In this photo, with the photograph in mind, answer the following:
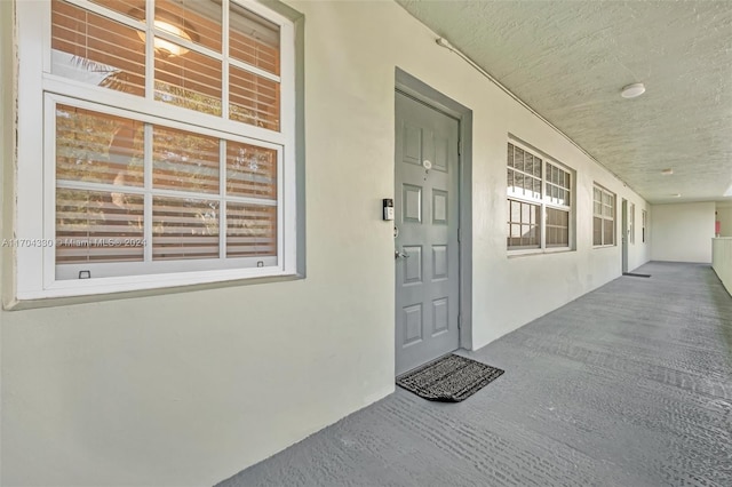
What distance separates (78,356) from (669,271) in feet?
43.4

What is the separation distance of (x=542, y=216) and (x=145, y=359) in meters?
4.53

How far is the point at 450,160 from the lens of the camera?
2773 mm

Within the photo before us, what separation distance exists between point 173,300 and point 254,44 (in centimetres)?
128

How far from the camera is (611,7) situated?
2.07 metres

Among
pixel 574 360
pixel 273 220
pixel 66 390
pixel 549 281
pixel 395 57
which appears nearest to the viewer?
pixel 66 390

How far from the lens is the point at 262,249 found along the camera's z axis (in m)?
1.56

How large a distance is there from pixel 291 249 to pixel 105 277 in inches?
29.4

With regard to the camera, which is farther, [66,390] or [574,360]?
[574,360]

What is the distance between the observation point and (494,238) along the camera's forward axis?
122 inches

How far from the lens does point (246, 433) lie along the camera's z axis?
1.41m

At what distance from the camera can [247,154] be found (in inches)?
58.9

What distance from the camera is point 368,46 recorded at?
190cm

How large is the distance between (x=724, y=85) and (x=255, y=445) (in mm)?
5102

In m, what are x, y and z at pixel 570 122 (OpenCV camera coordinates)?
(2.78, -1.64, 4.15)

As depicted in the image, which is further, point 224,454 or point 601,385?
point 601,385

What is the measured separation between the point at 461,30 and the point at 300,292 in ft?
7.47

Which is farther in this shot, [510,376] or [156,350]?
[510,376]

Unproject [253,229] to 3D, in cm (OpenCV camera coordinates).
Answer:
(-56, -7, 153)

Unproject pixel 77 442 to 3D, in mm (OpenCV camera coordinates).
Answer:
(-980, 677, 1034)

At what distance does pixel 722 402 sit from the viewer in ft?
6.32

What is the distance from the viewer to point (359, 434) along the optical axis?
5.41 ft

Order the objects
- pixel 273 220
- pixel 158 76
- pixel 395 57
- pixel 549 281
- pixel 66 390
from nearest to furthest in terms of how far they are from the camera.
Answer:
1. pixel 66 390
2. pixel 158 76
3. pixel 273 220
4. pixel 395 57
5. pixel 549 281
